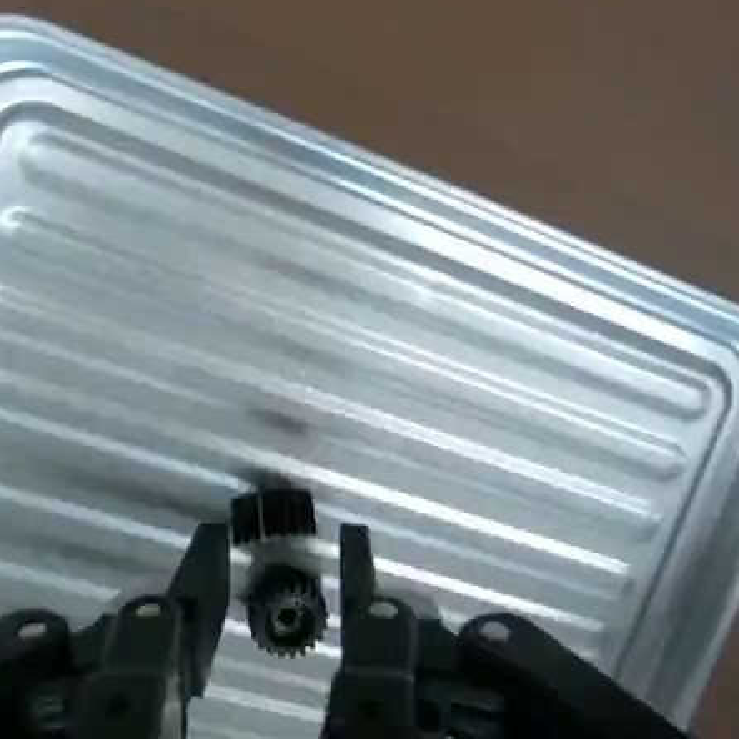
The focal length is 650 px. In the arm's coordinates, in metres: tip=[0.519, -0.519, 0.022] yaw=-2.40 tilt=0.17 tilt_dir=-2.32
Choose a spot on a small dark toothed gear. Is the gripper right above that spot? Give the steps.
Small dark toothed gear: pixel (282, 616)
Where the gripper would land: (281, 535)
Gap right in the image ≈ 0.000 m
Gap up in the image ≈ -0.023 m
Image right, in the arm's axes = (cos(yaw), sin(yaw)) = (cos(-2.40), sin(-2.40)) = (-0.737, -0.675)
Image up, in the arm's axes = (-sin(yaw), cos(yaw)) = (0.675, -0.737)
Move = gap right × image right + gap up × image up = 0.000 × (-0.737, -0.675) + (-0.023) × (0.675, -0.737) = (-0.016, 0.017) m
Target = tip + move = (0.519, -0.519) + (-0.016, 0.017) = (0.503, -0.502) m
Length of the move = √((-0.016)² + 0.017²) = 0.023 m
Lined up (within 0.02 m)? 0.023 ≥ 0.02, so no
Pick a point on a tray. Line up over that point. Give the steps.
Tray: pixel (335, 240)
Where the gripper would land: (281, 535)
Gap right in the image ≈ 0.015 m
Gap up in the image ≈ 0.077 m
Image right, in the arm's axes = (cos(yaw), sin(yaw)) = (cos(-2.40), sin(-2.40)) = (-0.737, -0.675)
Image up, in the arm's axes = (-sin(yaw), cos(yaw)) = (0.675, -0.737)
Move = gap right × image right + gap up × image up = 0.015 × (-0.737, -0.675) + 0.077 × (0.675, -0.737) = (0.041, -0.067) m
Target = tip + move = (0.519, -0.519) + (0.041, -0.067) = (0.560, -0.586) m
Length of the move = √(0.041² + (-0.067)²) = 0.079 m
Already lined up (within 0.02 m)? 0.079 ≥ 0.02, so no
